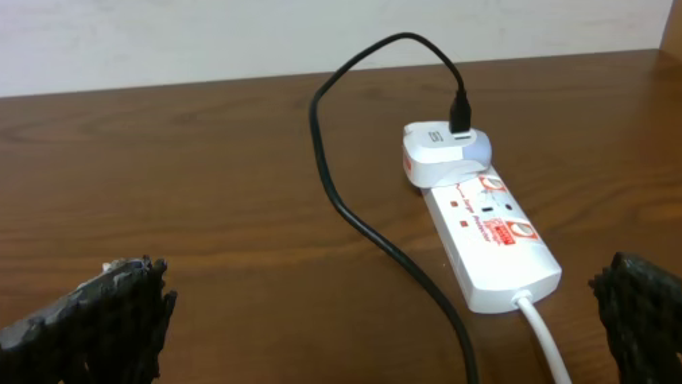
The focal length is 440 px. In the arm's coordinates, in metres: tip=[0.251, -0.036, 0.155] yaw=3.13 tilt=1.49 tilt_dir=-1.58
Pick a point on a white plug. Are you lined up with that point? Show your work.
White plug: at (445, 151)
Going straight down, the gripper lands: below the image
Error right in the image ~ 0.049 m
Error up in the image ~ 0.228 m
Image right, in the arm's axes = (cos(yaw), sin(yaw)) = (cos(3.13), sin(3.13)) = (-1.000, 0.012)
Image up, in the arm's axes = (-sin(yaw), cos(yaw)) = (-0.012, -1.000)
Move = error right * image right + error up * image up = 0.049 * (-1.000, 0.012) + 0.228 * (-0.012, -1.000) = (-0.052, -0.227) m
New position = tip + move = (0.251, -0.036) + (-0.052, -0.227) = (0.199, -0.263) m
Distance to move = sqrt((-0.052)**2 + (-0.227)**2) = 0.233 m
Lined up (within 0.02 m)? 0.233 >= 0.02, so no
